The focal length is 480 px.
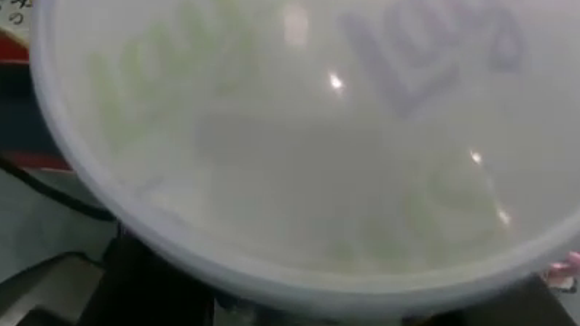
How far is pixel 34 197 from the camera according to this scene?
3.467ft

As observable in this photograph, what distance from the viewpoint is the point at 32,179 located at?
3.435 feet

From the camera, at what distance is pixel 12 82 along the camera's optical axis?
103.5cm

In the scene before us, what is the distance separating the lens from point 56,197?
104.1cm

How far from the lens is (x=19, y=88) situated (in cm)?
103.1

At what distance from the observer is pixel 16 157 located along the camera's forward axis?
0.999m

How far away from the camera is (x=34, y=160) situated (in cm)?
99.9

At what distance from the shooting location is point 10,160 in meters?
1.005

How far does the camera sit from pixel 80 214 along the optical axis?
104.3 centimetres

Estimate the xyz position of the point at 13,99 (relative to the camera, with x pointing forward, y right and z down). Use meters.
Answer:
(1.022, -0.617, -0.141)
